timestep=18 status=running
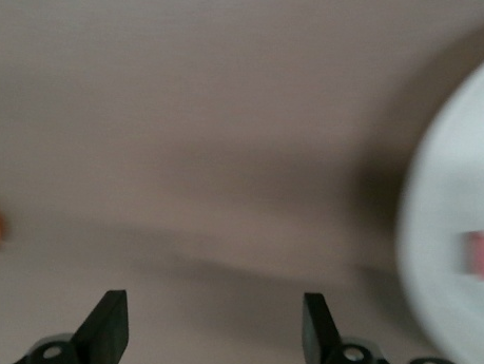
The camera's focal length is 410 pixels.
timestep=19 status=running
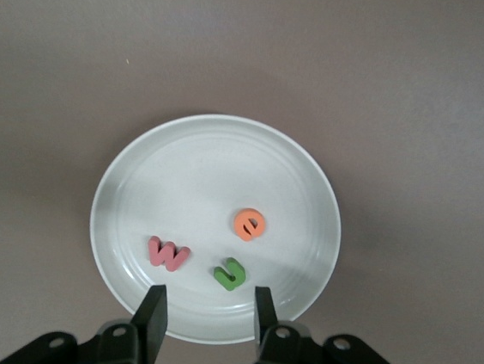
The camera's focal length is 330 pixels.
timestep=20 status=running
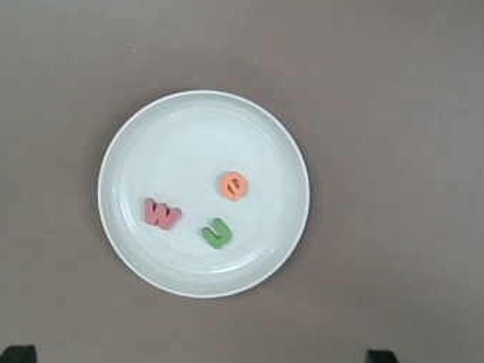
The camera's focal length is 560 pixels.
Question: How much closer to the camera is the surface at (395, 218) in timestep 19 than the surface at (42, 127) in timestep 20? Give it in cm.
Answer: 25.2 cm

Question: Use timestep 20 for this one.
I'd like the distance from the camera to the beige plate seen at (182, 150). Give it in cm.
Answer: 53.8 cm

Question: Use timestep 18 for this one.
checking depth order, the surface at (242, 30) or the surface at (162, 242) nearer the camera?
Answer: The surface at (242, 30)

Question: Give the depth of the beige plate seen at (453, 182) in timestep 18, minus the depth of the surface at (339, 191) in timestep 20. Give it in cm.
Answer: -35.1 cm

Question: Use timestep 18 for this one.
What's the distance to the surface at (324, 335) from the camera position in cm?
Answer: 12.5 cm

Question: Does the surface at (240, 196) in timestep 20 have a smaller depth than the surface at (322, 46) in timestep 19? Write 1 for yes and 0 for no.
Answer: 0

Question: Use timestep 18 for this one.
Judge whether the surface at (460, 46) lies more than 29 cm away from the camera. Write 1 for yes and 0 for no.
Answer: 0

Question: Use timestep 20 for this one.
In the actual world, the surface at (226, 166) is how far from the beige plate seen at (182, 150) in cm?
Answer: 4.6 cm

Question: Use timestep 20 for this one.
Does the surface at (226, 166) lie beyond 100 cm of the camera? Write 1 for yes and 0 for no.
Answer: 0

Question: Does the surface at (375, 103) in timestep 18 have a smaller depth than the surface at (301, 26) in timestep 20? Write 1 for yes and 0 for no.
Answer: 1

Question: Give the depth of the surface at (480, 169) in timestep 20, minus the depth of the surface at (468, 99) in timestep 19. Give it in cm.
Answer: 28.2 cm

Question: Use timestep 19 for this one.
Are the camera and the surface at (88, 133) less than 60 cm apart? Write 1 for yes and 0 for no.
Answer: 1

